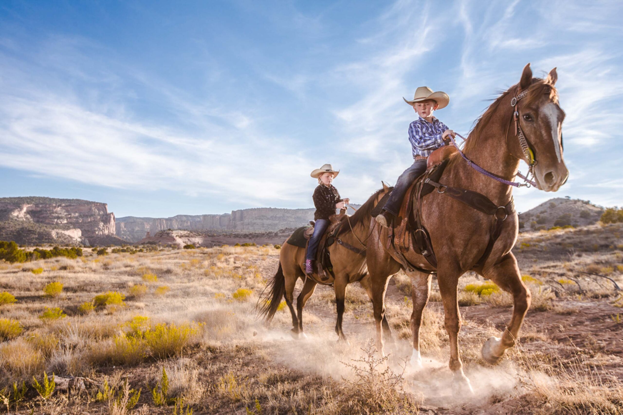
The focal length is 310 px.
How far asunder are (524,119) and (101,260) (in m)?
29.1

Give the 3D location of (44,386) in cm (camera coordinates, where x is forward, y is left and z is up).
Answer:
(359, 309, -207)

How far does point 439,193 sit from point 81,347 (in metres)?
6.27

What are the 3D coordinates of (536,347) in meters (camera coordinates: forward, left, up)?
(4.61, -3.35, -2.08)

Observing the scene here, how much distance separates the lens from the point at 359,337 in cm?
605

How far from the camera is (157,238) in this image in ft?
237

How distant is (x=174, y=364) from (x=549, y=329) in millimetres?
6476

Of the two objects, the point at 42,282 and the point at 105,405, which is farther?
the point at 42,282

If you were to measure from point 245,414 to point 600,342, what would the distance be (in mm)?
5044

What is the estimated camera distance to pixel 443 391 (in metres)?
3.24

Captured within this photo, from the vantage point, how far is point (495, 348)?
314 cm

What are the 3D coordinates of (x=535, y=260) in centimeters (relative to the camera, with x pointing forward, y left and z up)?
(1983, -1433, -342)

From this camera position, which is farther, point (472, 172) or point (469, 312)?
point (469, 312)

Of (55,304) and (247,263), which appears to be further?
(247,263)

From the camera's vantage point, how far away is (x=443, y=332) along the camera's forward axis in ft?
19.4

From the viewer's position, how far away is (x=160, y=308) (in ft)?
32.5

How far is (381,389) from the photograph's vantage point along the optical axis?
283 cm

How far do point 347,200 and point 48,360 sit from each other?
18.1ft

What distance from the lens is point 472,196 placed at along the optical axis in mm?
2910

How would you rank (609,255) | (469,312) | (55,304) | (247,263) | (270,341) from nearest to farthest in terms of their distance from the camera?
(270,341), (469,312), (55,304), (609,255), (247,263)

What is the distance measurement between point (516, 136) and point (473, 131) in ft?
1.93

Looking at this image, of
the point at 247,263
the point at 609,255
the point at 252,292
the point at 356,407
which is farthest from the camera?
the point at 247,263

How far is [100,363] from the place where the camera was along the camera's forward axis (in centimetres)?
496
